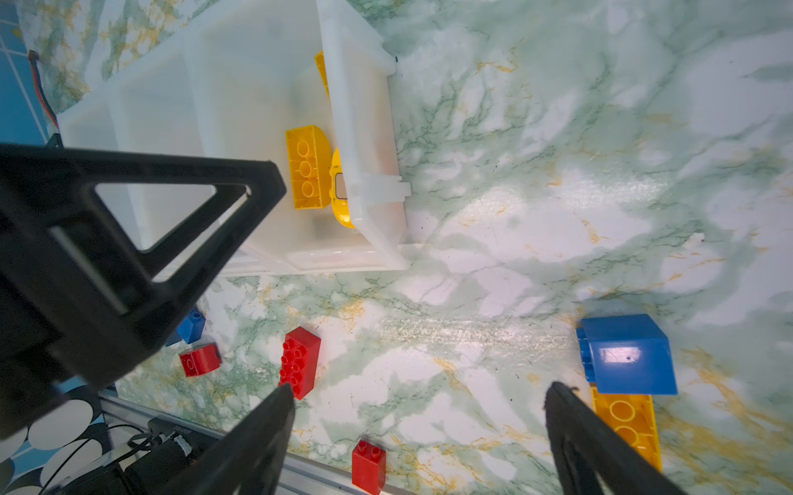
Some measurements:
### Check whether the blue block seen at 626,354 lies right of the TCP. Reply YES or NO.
YES

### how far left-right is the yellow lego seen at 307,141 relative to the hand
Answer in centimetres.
Left by 9.1 centimetres

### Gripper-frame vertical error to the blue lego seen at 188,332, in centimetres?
Down by 18.3 centimetres

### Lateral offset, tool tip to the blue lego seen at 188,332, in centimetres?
Left by 30.6 centimetres

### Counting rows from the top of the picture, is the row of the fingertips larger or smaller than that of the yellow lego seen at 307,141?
Larger

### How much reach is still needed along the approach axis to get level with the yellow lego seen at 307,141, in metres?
0.183 metres

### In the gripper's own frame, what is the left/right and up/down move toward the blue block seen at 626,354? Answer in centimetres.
Right by 12.0 centimetres, down by 3.8 centimetres

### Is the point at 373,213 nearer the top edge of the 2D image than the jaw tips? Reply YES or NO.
YES

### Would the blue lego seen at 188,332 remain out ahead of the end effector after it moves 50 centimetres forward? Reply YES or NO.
NO

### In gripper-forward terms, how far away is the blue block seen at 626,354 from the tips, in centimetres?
5.1 centimetres

